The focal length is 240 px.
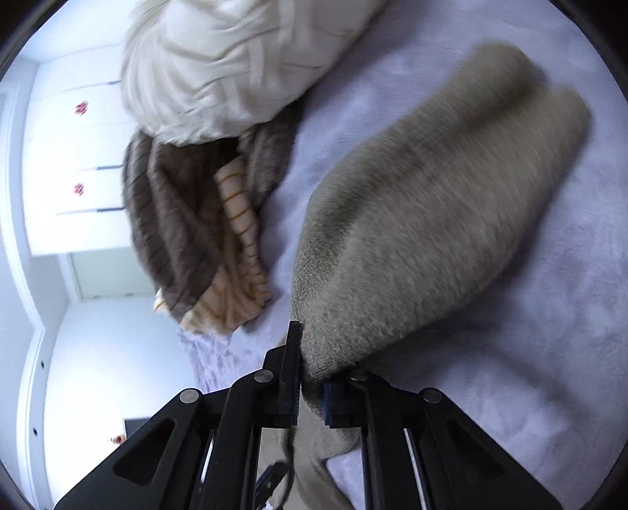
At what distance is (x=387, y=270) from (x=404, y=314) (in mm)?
17

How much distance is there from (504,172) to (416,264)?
0.05 meters

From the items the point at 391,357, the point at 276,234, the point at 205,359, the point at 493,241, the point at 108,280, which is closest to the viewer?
the point at 493,241

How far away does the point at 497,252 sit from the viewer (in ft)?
0.22

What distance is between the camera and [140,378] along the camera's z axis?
1.58 m

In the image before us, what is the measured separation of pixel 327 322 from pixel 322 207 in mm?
50

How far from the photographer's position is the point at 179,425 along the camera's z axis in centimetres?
5.0

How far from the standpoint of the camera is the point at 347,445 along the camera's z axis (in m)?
0.17

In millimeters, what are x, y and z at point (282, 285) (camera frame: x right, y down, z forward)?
(-24, 15, 209)

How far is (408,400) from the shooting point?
63mm

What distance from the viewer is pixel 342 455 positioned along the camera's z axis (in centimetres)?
18.2

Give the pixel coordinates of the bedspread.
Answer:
[510, 392]

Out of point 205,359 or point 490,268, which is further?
point 205,359

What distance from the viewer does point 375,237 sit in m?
0.09

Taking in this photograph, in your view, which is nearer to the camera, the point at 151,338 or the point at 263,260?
the point at 263,260

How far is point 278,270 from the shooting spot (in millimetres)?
210

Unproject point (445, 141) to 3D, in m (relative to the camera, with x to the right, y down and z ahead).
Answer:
(0.053, -0.049, 0.073)

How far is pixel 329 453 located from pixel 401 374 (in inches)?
5.99
